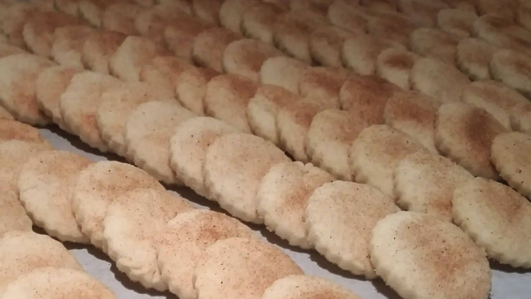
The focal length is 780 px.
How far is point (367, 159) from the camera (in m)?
0.457
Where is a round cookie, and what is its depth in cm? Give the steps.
Pixel: (140, 232)
Endpoints: (132, 280), (148, 188)
Size in pixels = √((148 − 132)² + (280 − 188)²) = 93 px
True size ≈ 4.8 cm
Distance from the camera = focal length × true size / size in pixels = 780 × 4.8 / 93 = 40.3 cm
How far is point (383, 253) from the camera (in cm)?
40.2
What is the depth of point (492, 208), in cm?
43.3
